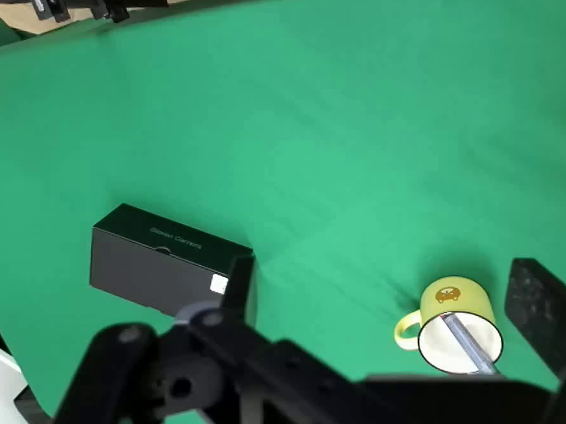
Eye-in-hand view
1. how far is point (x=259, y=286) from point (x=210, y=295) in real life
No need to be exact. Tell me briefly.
The Euclidean distance from point (x=210, y=295) to point (x=259, y=286) measures 4in.
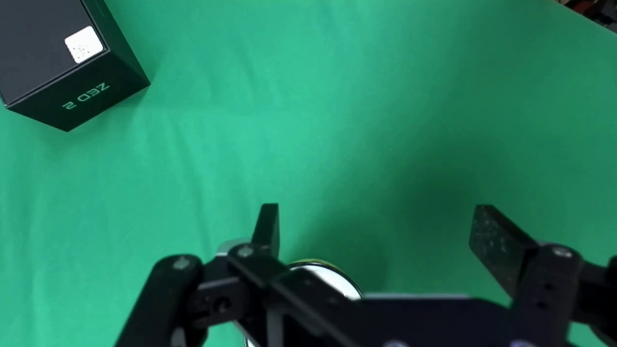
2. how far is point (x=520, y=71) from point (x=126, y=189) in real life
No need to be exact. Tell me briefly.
The Euclidean distance from point (x=126, y=189) to point (x=520, y=71) measures 17in.
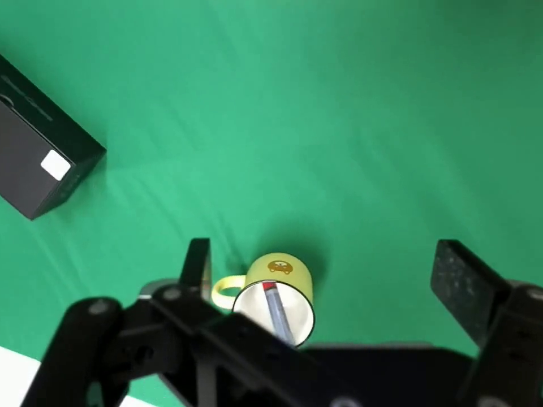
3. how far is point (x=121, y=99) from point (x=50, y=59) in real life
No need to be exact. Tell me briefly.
The Euclidean distance from point (x=50, y=59) to point (x=121, y=99) measures 4in.
